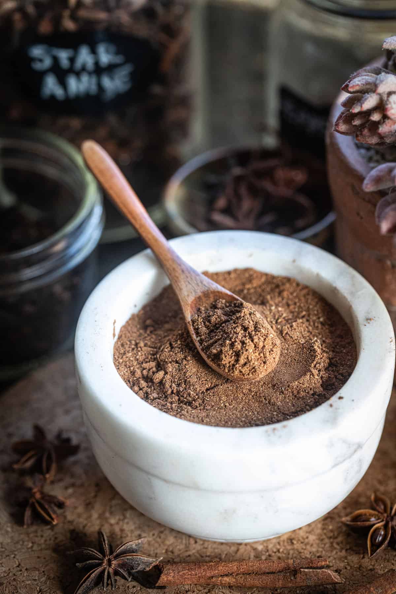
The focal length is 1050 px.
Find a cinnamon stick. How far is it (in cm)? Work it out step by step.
Pixel: (246, 573)
Endpoints: (152, 575), (335, 573)
Size in the image = sqrt((335 - 152)^2 + (575 - 573)^2) = 183 px
Real size ≈ 6.2 cm
Depth = focal length * real size / size in the image = 1050 * 6.2 / 183 = 35.6 cm
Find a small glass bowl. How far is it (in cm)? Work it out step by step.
Pixel: (218, 164)
Endpoints: (167, 184), (333, 213)
Size in the image = sqrt((333 - 167)^2 + (213 - 184)^2) = 169 px
Real size ≈ 7.9 cm
Depth = focal length * real size / size in the image = 1050 * 7.9 / 169 = 49.1 cm
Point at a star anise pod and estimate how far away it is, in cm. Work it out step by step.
Pixel: (43, 452)
Endpoints: (13, 464), (79, 446)
Size in the image = sqrt((79 - 13)^2 + (464 - 446)^2) = 68 px
Real size ≈ 2.6 cm
Depth = focal length * real size / size in the image = 1050 * 2.6 / 68 = 40.1 cm
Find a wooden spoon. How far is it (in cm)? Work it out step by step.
Pixel: (167, 256)
Endpoints: (85, 142), (257, 379)
Size in the image = sqrt((257 - 85)^2 + (379 - 142)^2) = 293 px
Real size ≈ 10.5 cm
Depth = focal length * real size / size in the image = 1050 * 10.5 / 293 = 37.6 cm
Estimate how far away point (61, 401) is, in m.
0.424
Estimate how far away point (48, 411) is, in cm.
42.1
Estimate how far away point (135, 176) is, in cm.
51.6
